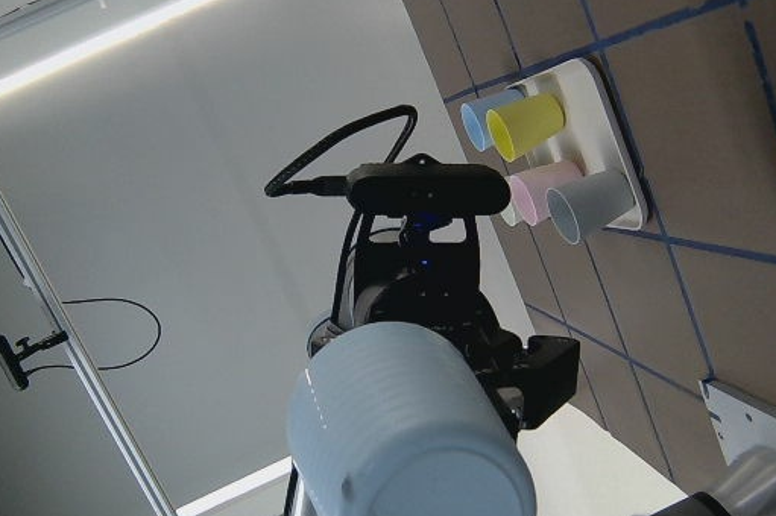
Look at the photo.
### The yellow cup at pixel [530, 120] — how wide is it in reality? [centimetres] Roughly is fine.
6

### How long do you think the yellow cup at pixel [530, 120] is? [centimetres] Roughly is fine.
10

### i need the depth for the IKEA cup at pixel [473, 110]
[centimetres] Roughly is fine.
103

